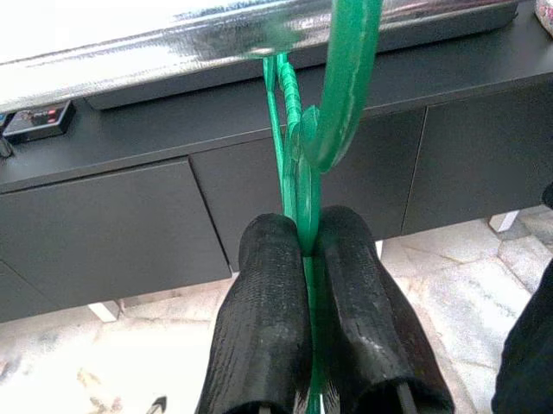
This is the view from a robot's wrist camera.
- What distance separates the spot at pixel 439,110 from the camera? A rough figure will do.
- The camera is separated from the spot at pixel 439,110 by 21in.
- Hey, which is nearer the camera, the spot at pixel 497,300 or the spot at pixel 131,203?
- In the depth comparison of the spot at pixel 497,300 and the spot at pixel 131,203, the closer one is the spot at pixel 131,203.
- For the spot at pixel 175,181 and the spot at pixel 496,366, which is farther from the camera?
- Of the spot at pixel 175,181 and the spot at pixel 496,366, the one with the larger depth is the spot at pixel 496,366.
- The spot at pixel 131,203 to the spot at pixel 497,300, how far? A rough figure will do.
- The straight-line distance between the spot at pixel 131,203 and the spot at pixel 497,300 is 34in.
- Work out how far the spot at pixel 132,146 is from the camera's viewpoint. A rough figure will do.
- From the lens, the spot at pixel 132,146 is about 20in away.
- depth from camera for the spot at pixel 104,310
A rough figure will do.
- From the lens, the spot at pixel 104,310 is about 36in away.
